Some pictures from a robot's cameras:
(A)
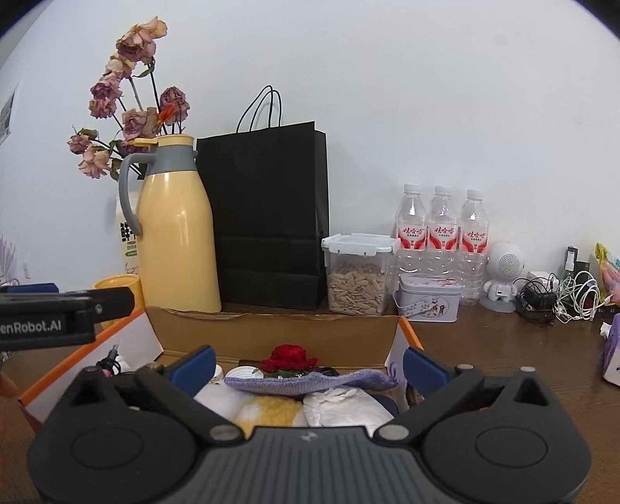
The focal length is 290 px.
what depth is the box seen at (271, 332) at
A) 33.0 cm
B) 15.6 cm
A
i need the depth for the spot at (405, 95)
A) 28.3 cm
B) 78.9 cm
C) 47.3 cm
C
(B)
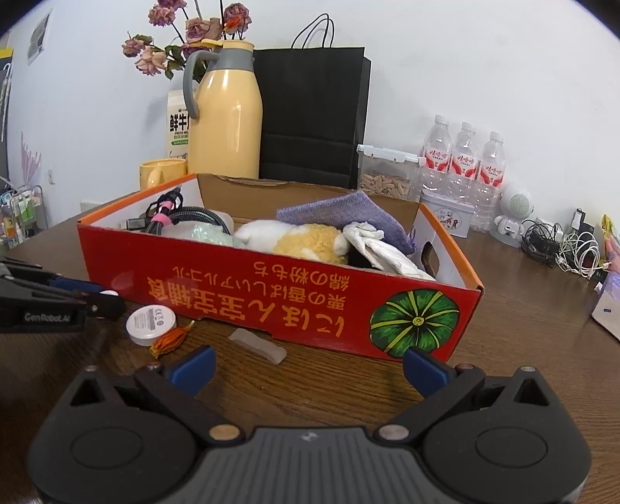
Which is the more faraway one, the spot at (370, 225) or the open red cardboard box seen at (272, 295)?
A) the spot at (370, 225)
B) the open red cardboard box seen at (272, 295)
A
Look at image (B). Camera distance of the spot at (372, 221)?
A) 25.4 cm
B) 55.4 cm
A
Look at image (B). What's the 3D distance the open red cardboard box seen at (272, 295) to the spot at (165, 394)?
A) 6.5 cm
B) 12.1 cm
B
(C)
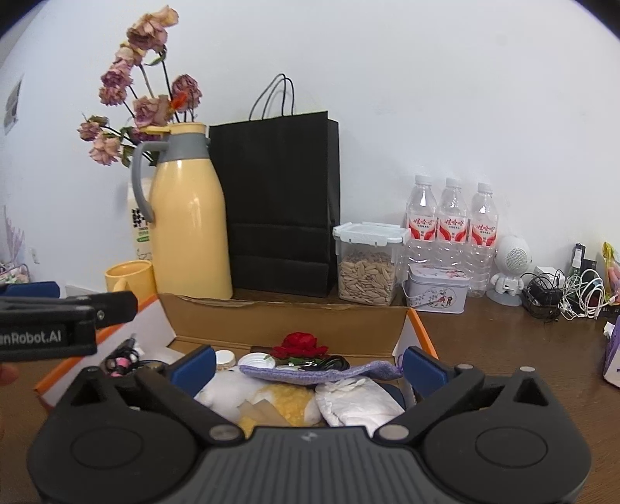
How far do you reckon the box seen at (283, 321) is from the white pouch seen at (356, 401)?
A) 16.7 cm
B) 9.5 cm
A
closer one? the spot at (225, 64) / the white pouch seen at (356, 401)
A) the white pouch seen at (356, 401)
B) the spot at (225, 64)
A
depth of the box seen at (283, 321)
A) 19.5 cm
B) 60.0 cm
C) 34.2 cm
C
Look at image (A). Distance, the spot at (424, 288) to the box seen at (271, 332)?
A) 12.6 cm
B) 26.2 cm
B
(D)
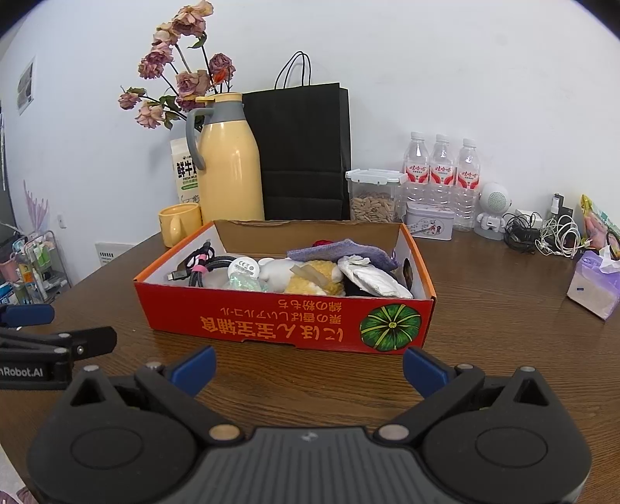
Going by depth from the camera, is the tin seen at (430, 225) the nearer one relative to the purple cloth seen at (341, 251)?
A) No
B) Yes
A
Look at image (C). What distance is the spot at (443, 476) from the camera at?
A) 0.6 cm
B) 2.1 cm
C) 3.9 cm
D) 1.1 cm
C
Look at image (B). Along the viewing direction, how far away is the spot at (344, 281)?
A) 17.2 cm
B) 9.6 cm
A
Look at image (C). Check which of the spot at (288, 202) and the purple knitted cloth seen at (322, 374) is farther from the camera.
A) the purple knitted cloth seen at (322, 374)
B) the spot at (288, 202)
B
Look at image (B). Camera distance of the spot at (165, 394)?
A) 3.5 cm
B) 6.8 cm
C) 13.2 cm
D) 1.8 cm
B
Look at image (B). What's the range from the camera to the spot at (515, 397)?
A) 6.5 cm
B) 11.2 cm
A
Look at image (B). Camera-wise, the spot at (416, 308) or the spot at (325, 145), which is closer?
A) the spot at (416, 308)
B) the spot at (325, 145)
A
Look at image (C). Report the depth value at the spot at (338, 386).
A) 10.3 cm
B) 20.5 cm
B
